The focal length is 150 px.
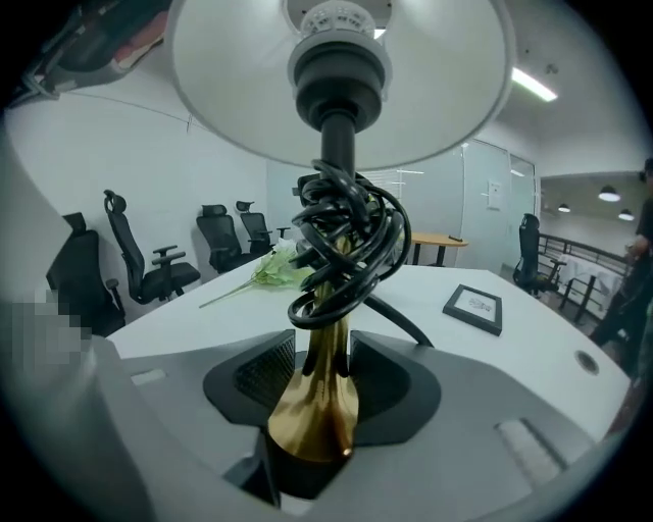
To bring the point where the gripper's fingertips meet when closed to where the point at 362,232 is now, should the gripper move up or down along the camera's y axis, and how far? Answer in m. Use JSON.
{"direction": "up", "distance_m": 0.067}

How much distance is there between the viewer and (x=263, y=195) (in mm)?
2506

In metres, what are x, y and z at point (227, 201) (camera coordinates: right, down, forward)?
(-1.365, -0.777, 1.839)

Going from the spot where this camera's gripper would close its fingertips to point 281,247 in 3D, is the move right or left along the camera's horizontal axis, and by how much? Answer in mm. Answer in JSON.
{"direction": "left", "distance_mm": 108}

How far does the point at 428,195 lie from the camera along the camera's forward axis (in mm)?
1911

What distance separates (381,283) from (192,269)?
1361 mm

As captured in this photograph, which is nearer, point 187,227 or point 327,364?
point 327,364

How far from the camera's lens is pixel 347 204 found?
81 mm

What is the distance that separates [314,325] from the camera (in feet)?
0.263

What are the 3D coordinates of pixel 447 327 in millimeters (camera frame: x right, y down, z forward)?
(192, 111, 195)

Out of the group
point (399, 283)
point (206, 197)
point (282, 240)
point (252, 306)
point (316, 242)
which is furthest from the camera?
point (206, 197)

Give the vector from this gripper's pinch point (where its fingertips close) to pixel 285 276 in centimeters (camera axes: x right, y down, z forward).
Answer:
(-8.2, -1.2, 21.8)

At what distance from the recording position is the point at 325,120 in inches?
3.35

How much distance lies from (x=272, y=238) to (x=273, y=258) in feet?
7.730

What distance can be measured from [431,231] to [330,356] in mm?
2534

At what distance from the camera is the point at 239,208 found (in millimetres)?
2043

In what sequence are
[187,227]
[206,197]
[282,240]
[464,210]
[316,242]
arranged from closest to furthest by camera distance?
1. [316,242]
2. [282,240]
3. [187,227]
4. [206,197]
5. [464,210]

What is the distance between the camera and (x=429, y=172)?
1.822 metres

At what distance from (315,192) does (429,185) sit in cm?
253.6

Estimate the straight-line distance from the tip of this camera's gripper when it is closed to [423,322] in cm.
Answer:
20.4

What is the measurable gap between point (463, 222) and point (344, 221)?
109.97 inches

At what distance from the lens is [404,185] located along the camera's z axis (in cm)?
195.7

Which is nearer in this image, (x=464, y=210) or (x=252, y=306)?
(x=252, y=306)

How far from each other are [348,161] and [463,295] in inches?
14.59

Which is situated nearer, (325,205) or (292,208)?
(325,205)

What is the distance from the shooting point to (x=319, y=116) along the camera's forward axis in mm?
87

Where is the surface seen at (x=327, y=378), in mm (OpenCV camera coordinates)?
(0, 81, 88)
